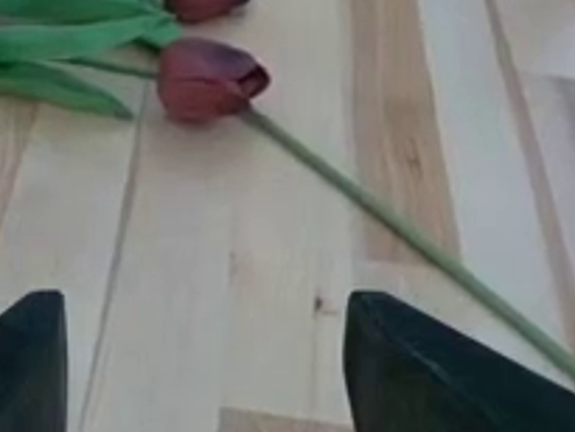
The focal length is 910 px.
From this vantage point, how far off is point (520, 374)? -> About 8.7 centimetres.
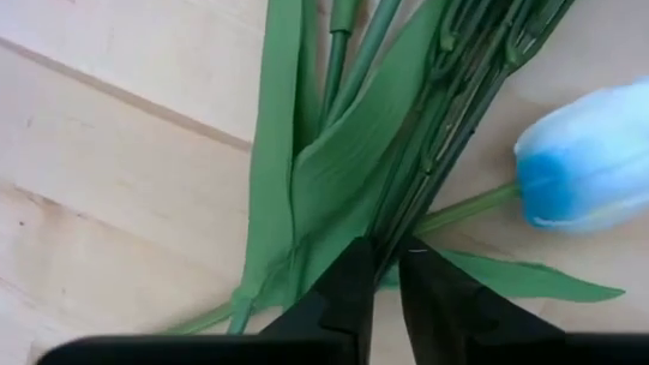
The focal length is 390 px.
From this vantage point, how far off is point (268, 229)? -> About 11.7 centimetres.
